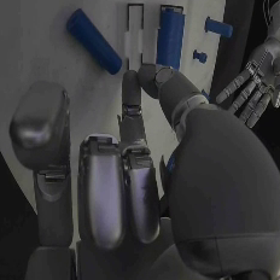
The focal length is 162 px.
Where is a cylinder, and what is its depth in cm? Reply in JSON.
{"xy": [94, 40], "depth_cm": 10.6}
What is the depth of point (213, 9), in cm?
25.4
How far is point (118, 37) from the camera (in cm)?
13.7
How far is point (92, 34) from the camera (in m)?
0.103
